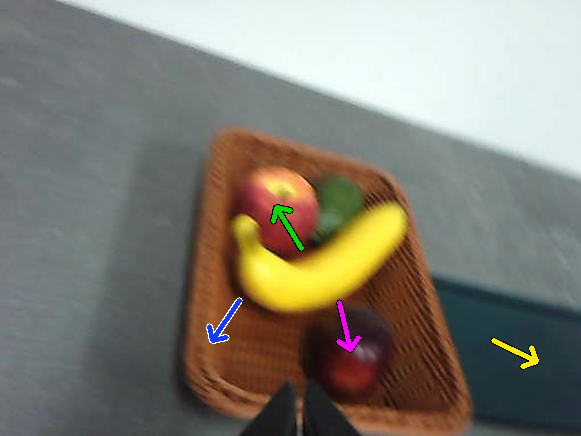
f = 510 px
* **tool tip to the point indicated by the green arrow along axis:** 28.2 centimetres
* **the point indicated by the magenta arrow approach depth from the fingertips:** 19.9 centimetres
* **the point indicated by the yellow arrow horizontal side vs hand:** Right
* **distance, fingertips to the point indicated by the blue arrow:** 19.9 centimetres
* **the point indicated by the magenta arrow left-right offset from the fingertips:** Right: 3.2 centimetres
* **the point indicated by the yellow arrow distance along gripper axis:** 33.7 centimetres
